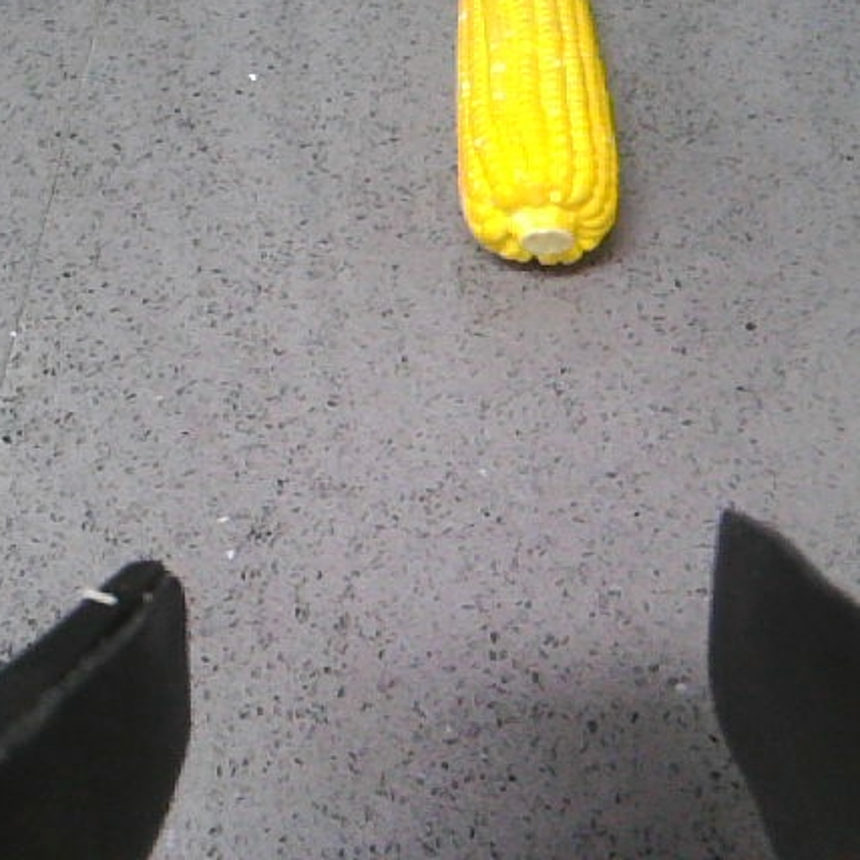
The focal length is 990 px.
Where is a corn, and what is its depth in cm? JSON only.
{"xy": [533, 105], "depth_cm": 31.2}
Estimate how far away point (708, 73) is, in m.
0.386
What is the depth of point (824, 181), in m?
0.358
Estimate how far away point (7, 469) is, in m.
0.294
